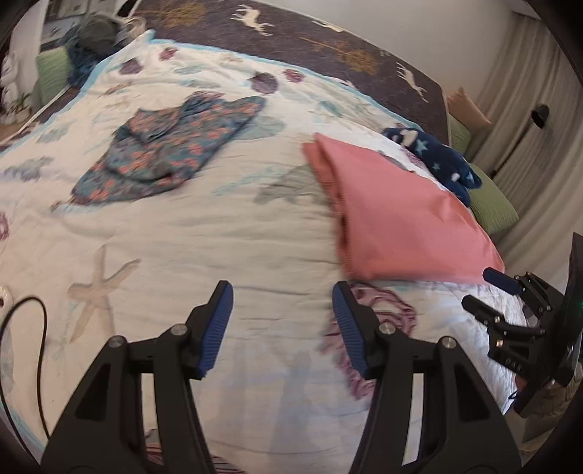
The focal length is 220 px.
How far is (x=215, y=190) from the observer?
0.232 meters

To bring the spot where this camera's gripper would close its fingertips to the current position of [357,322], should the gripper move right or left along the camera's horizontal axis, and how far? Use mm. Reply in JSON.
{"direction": "right", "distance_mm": 31}

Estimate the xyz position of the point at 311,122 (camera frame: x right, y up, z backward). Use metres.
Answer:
(0.059, 0.215, -0.411)

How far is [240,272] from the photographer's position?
0.168 metres

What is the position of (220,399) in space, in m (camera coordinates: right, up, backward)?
(-0.037, -0.103, -0.104)

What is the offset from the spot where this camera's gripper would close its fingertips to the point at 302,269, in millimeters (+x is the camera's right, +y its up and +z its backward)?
(17, 4, -43)

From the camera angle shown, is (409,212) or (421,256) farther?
(409,212)

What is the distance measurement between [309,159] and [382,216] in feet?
0.397

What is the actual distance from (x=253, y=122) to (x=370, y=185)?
0.755 ft

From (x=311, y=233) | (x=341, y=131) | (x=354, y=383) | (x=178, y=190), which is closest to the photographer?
(x=354, y=383)

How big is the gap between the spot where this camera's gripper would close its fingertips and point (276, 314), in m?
0.028

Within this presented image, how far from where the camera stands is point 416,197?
1.047 feet

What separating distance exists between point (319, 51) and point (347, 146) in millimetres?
861

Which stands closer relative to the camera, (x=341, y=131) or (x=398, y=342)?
(x=398, y=342)

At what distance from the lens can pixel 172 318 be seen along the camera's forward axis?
5.57 inches

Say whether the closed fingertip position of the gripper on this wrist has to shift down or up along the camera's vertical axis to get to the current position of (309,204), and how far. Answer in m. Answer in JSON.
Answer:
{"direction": "up", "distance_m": 0.062}

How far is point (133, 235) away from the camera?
0.199m

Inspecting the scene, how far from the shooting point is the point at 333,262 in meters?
0.182

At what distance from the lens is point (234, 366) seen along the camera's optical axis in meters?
0.121

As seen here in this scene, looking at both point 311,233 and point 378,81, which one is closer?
point 311,233

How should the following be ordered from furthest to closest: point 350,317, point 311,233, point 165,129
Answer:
point 165,129, point 311,233, point 350,317

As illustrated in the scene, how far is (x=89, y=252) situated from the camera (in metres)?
0.187

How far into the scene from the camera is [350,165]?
304mm

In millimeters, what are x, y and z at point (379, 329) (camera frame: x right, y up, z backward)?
(37, -38, -74)

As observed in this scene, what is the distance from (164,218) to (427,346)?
23.8cm

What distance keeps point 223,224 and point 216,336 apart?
130mm

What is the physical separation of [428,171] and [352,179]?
1.323 ft
